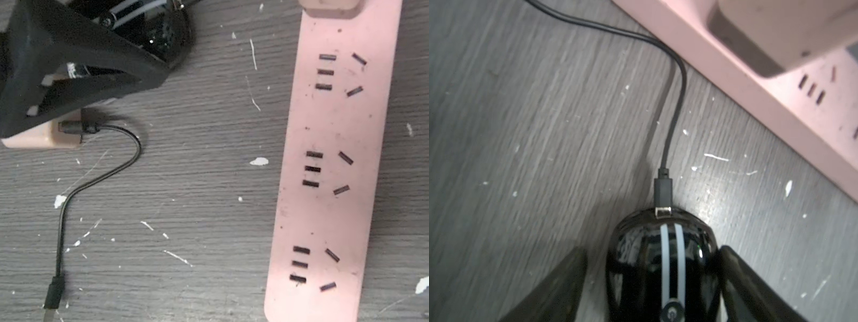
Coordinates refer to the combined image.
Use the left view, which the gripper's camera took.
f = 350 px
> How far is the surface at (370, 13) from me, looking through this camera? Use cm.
14.5 cm.
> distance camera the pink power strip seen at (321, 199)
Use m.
0.156 m.
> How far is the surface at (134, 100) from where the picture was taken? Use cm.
23.3 cm.
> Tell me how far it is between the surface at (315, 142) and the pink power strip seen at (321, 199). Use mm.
25 mm.
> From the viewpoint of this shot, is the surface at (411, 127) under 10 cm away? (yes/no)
No.
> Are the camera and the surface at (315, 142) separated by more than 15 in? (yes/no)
No.
